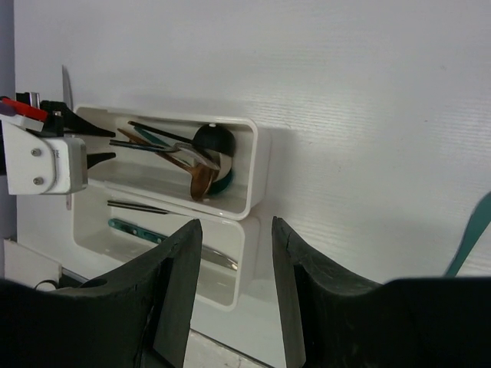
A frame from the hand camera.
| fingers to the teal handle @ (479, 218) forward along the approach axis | 6.1 centimeters |
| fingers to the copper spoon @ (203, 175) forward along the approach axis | 13.1 centimeters |
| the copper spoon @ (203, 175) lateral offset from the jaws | left 3.9 centimeters |
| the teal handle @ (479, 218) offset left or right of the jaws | right 20.5 centimeters |
